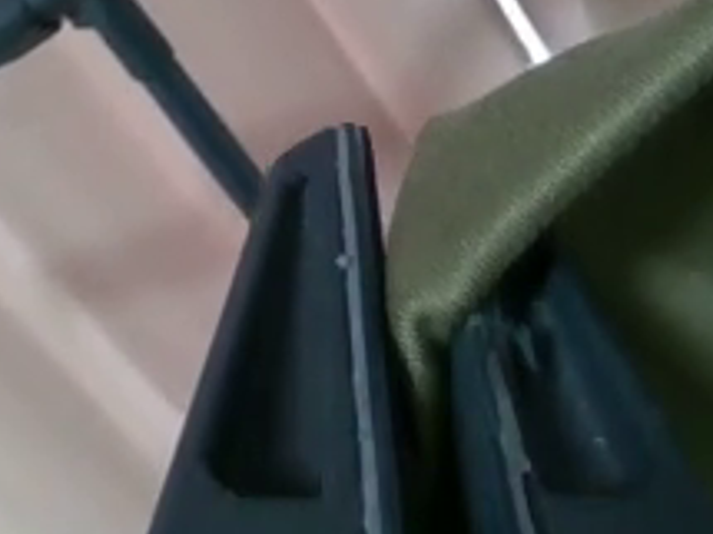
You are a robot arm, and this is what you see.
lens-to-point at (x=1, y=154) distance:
77.6 cm
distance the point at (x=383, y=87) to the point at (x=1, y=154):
28.2 cm
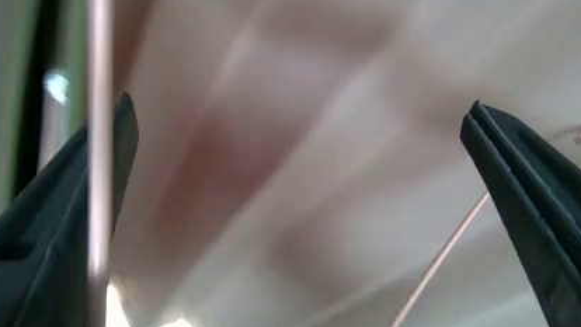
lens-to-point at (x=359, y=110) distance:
46.5 cm
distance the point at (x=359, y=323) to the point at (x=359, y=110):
55.4 cm
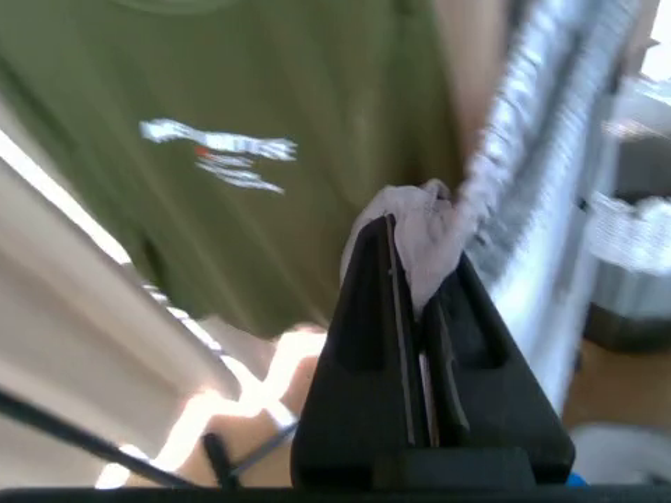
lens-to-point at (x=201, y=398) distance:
110.3 cm
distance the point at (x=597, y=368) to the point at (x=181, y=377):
89.7 cm
